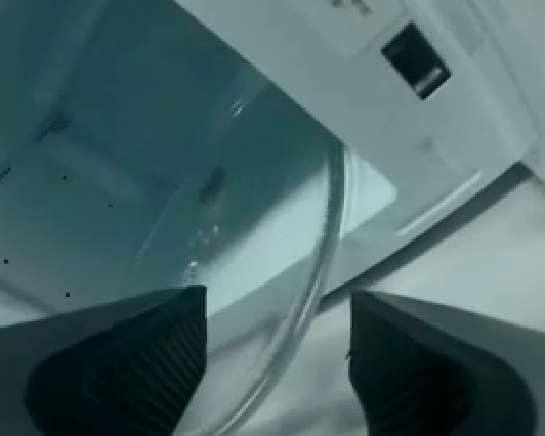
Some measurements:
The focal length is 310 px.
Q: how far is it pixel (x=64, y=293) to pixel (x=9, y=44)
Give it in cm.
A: 24.3cm
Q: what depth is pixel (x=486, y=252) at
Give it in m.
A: 0.124m
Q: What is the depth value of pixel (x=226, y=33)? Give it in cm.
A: 7.3cm
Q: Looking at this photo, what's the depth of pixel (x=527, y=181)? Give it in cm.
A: 11.6cm
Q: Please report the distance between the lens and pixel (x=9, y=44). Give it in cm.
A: 18.0cm
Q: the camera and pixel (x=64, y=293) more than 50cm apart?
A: no
